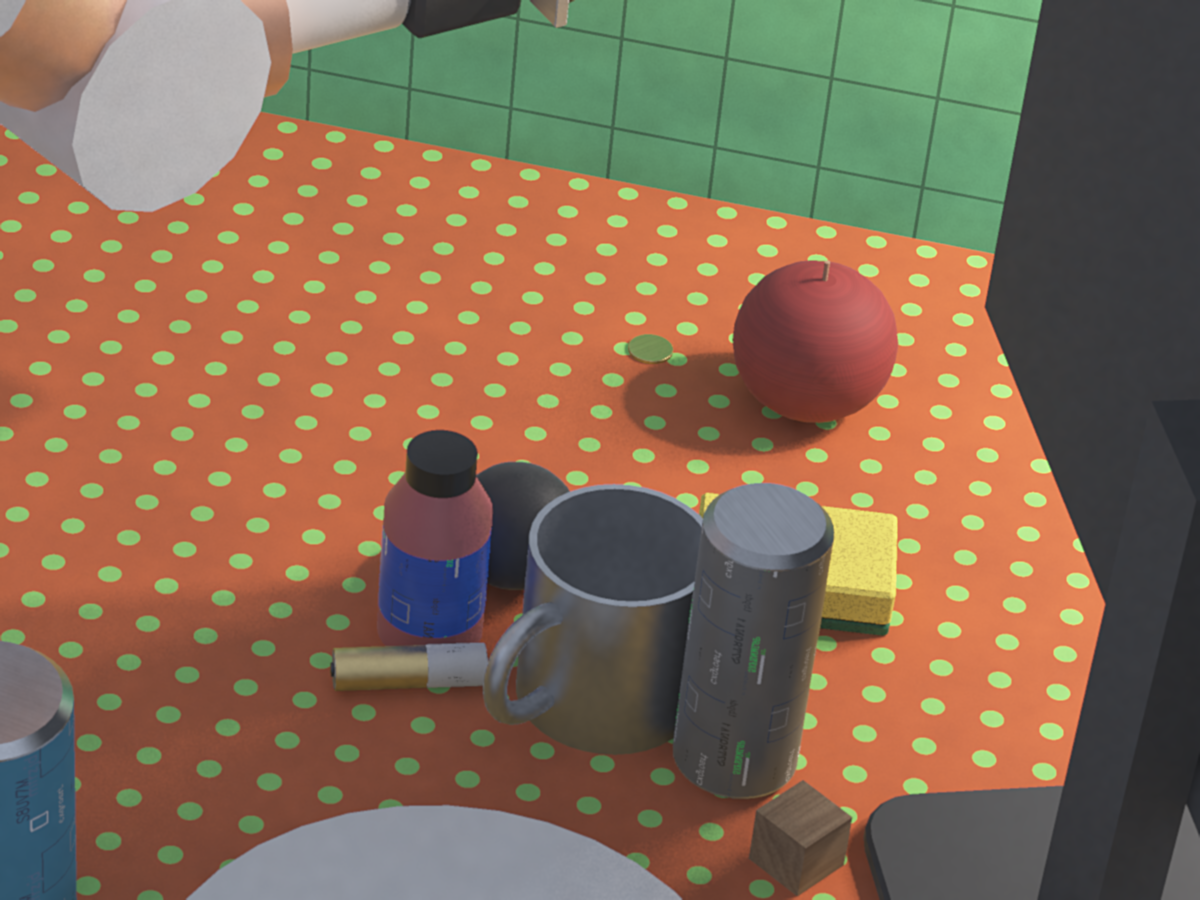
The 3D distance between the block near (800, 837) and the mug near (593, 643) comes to 0.4 feet.
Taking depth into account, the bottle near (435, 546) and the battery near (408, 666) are 0.2 feet apart.
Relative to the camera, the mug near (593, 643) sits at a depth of 4.8 feet.
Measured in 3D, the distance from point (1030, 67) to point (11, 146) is 1.9 feet.
